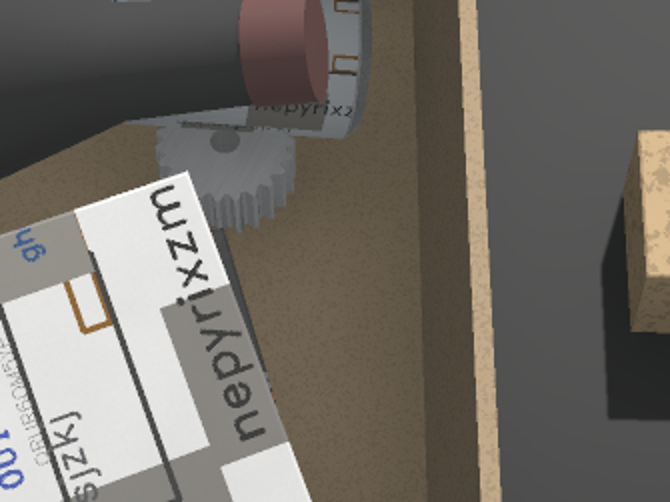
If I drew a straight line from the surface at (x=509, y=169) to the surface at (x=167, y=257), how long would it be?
About 29.6 centimetres.
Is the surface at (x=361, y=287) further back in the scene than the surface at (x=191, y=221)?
Yes.
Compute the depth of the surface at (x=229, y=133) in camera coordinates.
About 67.7 centimetres.
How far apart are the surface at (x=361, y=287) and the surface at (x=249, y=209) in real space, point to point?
About 4.7 centimetres.
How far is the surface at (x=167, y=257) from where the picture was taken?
About 41.9 centimetres.
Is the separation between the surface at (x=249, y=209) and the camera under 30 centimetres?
No.
